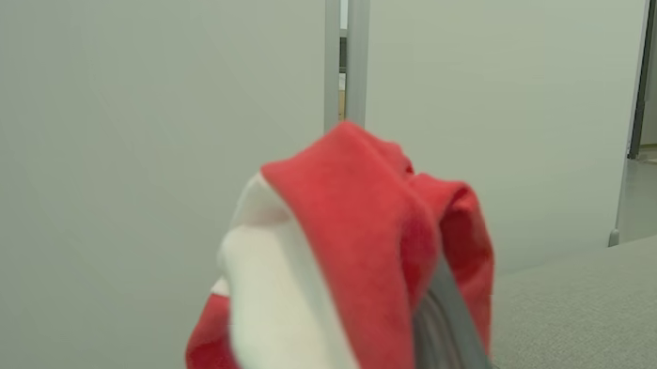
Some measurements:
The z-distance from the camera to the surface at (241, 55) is 28 in.
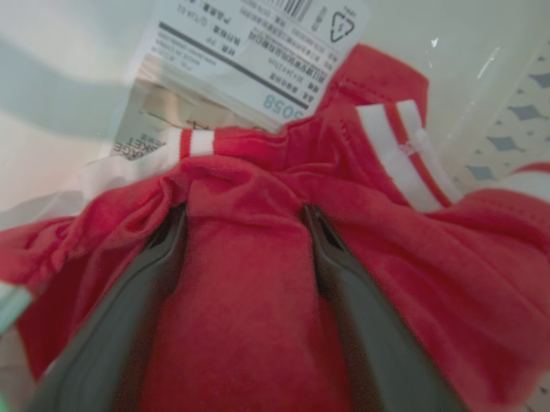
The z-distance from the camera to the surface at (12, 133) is 3 in.
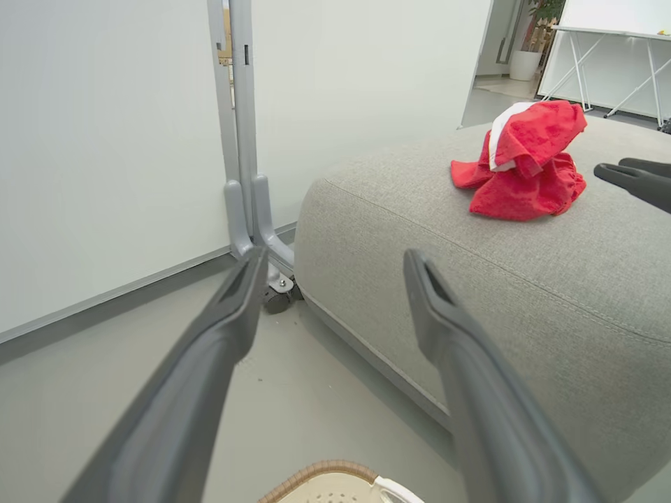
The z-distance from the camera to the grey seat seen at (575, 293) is 13 in.
